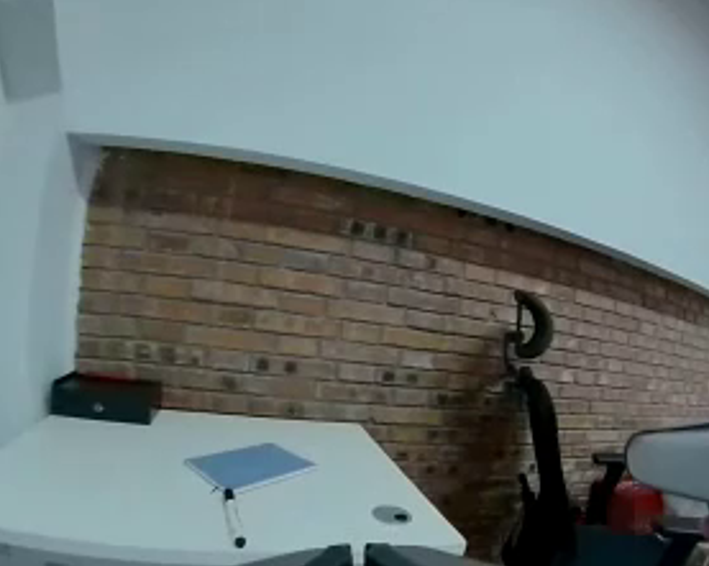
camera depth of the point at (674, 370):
150.1 centimeters
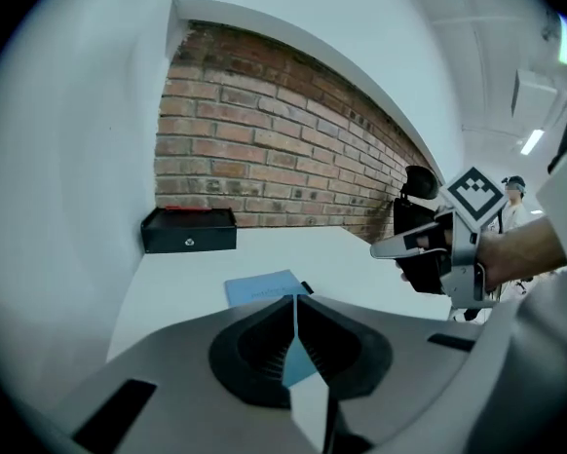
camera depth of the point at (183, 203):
42.4 centimeters
